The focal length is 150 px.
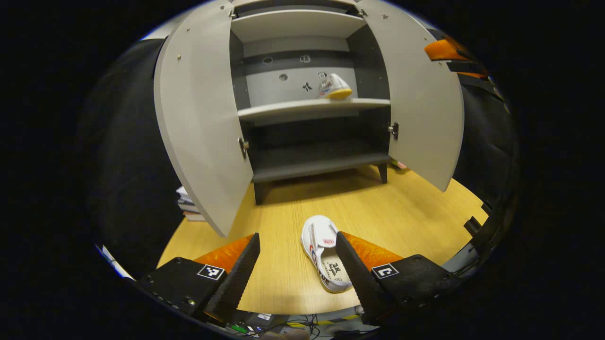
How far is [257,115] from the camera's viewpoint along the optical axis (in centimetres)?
39.5

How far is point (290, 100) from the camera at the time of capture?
1.888 ft

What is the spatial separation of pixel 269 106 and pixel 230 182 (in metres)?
0.221

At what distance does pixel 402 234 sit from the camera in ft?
0.920

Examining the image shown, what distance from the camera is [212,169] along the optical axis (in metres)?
0.220

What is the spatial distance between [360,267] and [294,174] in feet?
1.136

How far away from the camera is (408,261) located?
0.204 feet

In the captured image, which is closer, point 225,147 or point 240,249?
point 240,249

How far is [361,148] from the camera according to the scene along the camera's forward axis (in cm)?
50.3

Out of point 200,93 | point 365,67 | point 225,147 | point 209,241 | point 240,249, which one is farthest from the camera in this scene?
point 365,67

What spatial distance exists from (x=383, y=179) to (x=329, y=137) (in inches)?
12.32

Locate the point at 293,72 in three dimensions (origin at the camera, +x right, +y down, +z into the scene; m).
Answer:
(-0.033, -0.477, 0.506)

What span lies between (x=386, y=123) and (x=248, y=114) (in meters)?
0.417

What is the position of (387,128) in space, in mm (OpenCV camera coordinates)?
(278, -160, 416)

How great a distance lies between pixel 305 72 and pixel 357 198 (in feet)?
1.965

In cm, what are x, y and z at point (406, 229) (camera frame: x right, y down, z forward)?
(26.6, 16.7, 28.8)

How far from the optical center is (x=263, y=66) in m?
0.475

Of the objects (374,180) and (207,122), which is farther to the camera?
(374,180)

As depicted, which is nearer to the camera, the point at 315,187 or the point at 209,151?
the point at 209,151

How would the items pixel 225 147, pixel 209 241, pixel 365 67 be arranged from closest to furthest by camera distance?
pixel 225 147, pixel 209 241, pixel 365 67

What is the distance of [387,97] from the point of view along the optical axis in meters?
0.375

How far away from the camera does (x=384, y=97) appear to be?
1.293 ft

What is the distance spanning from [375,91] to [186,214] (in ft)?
2.796
